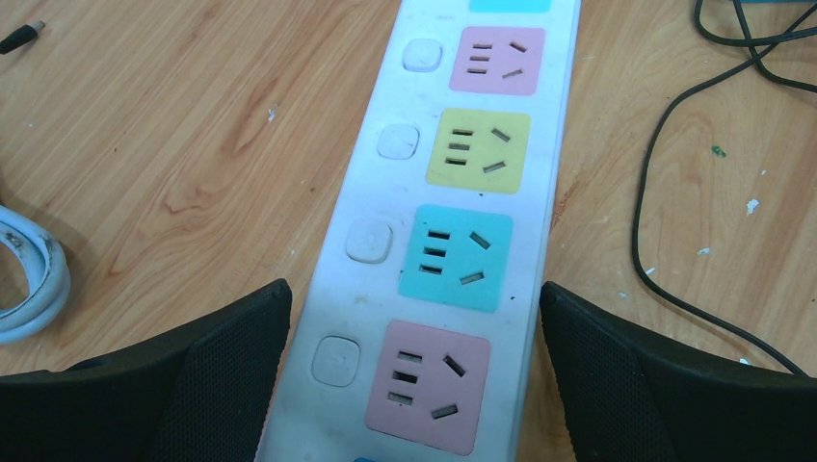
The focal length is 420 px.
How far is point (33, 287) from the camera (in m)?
0.18
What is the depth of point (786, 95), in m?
0.17
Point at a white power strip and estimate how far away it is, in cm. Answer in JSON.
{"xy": [401, 385], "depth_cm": 12.2}
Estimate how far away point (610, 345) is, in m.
0.09
